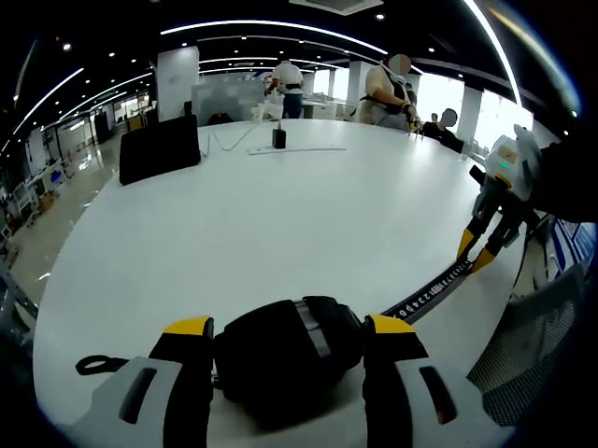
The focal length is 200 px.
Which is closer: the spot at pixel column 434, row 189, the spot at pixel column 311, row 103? The spot at pixel column 434, row 189
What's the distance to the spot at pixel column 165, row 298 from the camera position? 16.5 cm
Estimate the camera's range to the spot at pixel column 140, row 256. 20.3 cm
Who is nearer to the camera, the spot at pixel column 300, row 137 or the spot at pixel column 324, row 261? The spot at pixel column 324, row 261
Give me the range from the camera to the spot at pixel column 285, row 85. 234.0 cm
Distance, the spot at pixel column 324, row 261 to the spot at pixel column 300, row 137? 57.2 cm
